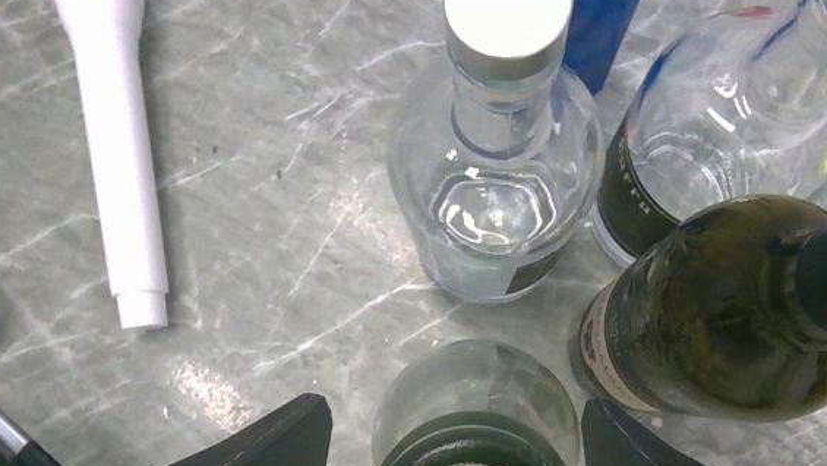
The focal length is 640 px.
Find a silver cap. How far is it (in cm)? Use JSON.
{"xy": [508, 16], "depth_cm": 15.8}
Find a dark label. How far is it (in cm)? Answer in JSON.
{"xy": [638, 223], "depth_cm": 31.2}
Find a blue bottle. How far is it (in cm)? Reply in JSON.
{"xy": [608, 21], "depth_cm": 31.6}
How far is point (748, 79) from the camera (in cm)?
23.7
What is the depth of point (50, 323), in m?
0.39
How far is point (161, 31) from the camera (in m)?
0.41
